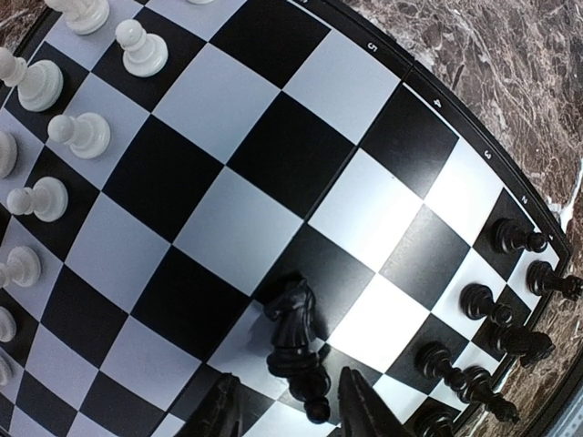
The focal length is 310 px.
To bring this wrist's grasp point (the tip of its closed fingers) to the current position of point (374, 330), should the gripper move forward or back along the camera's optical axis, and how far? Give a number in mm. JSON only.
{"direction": "forward", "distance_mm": 18}

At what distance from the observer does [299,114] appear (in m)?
0.10

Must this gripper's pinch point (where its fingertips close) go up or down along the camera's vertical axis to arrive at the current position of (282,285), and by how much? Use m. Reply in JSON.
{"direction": "up", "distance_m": 0.032}

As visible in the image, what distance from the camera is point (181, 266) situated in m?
0.10

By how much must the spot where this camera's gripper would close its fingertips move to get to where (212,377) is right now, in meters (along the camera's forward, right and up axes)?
(0.013, -0.029, -0.005)

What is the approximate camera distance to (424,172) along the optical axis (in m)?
0.11

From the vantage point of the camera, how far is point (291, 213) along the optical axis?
0.10m

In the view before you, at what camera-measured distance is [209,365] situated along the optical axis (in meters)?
0.10

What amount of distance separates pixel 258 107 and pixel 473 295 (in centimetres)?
11.1

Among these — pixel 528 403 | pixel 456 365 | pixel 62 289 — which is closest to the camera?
pixel 62 289

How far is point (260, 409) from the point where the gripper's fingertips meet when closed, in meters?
0.03

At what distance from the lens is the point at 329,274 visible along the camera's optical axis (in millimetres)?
106

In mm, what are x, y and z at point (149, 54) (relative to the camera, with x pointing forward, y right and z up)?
(85, -43, 53)

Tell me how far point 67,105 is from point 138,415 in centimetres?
12.6

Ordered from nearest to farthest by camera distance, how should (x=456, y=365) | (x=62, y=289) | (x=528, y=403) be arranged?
(x=62, y=289)
(x=456, y=365)
(x=528, y=403)

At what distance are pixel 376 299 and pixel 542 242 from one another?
7.1 cm

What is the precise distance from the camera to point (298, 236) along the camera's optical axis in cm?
10.4

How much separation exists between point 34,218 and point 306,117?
0.351 ft

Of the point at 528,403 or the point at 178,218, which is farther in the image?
the point at 528,403

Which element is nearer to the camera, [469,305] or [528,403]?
[469,305]

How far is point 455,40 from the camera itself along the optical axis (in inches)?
4.75

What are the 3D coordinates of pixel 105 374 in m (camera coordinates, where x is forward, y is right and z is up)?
(0.100, -0.071, -0.062)

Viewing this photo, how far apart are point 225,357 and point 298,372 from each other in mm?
29

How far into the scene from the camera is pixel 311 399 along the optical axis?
94mm

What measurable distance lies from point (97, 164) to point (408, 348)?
13.6 centimetres

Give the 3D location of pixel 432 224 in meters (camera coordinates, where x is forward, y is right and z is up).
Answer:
(0.109, 0.056, -0.002)

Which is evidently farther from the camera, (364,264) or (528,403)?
(528,403)
